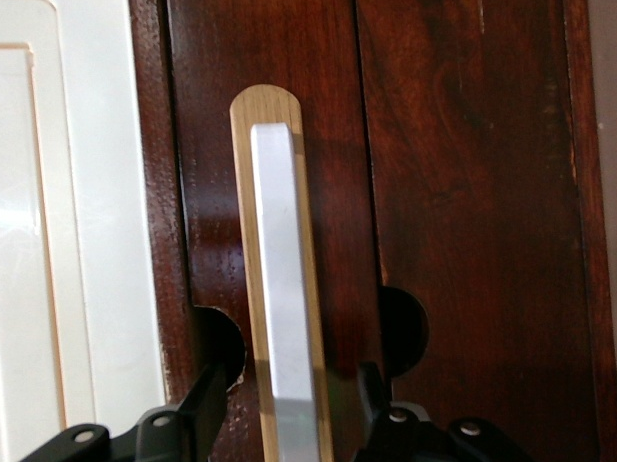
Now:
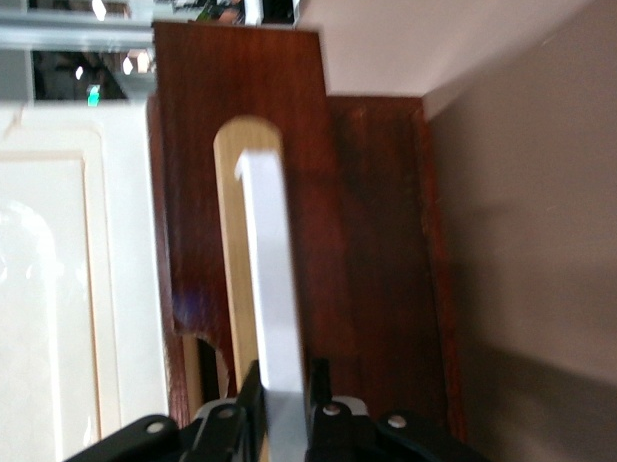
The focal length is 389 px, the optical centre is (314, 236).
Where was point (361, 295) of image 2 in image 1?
[468, 275]
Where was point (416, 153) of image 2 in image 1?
[566, 45]
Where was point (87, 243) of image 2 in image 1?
[41, 186]
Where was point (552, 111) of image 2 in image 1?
out of view
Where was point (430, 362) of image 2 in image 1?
[573, 382]
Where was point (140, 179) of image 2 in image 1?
[120, 84]
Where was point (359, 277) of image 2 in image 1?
[466, 247]
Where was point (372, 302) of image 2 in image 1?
[485, 287]
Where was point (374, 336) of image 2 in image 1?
[487, 340]
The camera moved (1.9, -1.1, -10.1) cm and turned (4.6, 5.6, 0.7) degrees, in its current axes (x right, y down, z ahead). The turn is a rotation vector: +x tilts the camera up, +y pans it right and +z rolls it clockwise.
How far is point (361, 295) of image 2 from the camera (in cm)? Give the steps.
Same point in image 1: (468, 275)
Lens distortion: small
With the camera's turn undone = (468, 275) rotated by (-4.6, -5.6, -0.7) degrees = (428, 303)
Shift in x = 428 − 361 = 67 px
Pixels from centre = 428 − 314 = 114 px
Depth = (focal length × move right − pixels from centre × move ahead) ÷ shift = (389 × 1.9 − 114 × (-10.1)) ÷ 67 = (739.1 − (-1151.4)) ÷ 67 = 1890.5 ÷ 67 = 28.2 cm
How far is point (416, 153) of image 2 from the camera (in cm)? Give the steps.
Same point in image 1: (566, 45)
Lens distortion: small
With the camera's turn undone = (566, 45) rotated by (-4.6, -5.6, -0.7) degrees = (506, 89)
Shift in x = 506 − 416 = 90 px
Pixels from centre = 506 − 314 = 192 px
Depth = (focal length × move right − pixels from centre × move ahead) ÷ shift = (389 × 1.9 − 192 × (-10.1)) ÷ 90 = (739.1 − (-1939.2)) ÷ 90 = 2678.3 ÷ 90 = 29.8 cm
